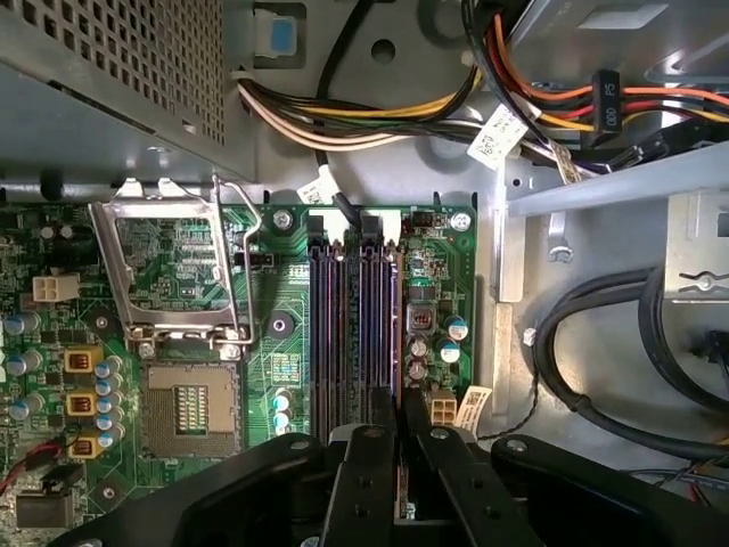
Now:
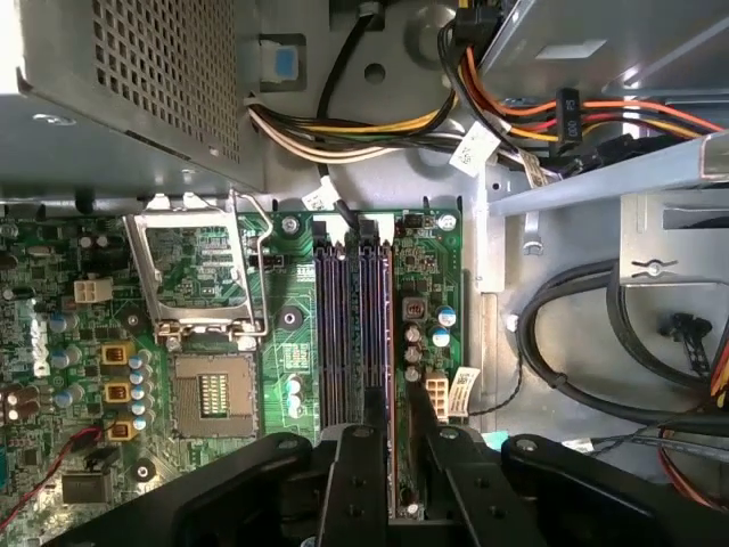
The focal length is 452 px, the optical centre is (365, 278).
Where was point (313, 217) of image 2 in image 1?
[309, 211]
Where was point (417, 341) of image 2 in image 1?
[423, 355]
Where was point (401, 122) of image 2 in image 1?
[412, 107]
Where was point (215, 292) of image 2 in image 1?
[196, 293]
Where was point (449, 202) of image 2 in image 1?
[463, 199]
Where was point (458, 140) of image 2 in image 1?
[476, 129]
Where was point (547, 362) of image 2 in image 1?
[566, 382]
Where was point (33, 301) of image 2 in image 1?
out of view
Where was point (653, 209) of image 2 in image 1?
[706, 212]
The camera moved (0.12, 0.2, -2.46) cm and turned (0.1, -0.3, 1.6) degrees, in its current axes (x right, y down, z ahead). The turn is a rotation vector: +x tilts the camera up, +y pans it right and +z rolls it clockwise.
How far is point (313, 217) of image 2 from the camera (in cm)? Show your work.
Match in image 1: (309, 211)
Lens distortion: small
Corrected for the turn = (309, 211) rotated by (-0.1, 0.3, -1.6) degrees = (310, 213)
Disparity in y = 213 − 217 = -4 px, too small to triangulate
Depth by eye ≈ 20.7 cm
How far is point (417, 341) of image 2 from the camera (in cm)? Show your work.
Match in image 1: (423, 355)
Lens distortion: small
Corrected for the turn = (423, 355) rotated by (-0.1, 0.3, -1.6) degrees = (428, 354)
Disparity in y = 354 − 341 = 13 px
Pixels from centre = 354 − 278 = 76 px
Depth = (focal length × move down − pixels from centre × move ahead) / disparity = (452 × 0.2 − 76 × (-2.46)) / 13 = (90.4 − (-186.96)) / 13 = 277.36 / 13 = 21.3 cm
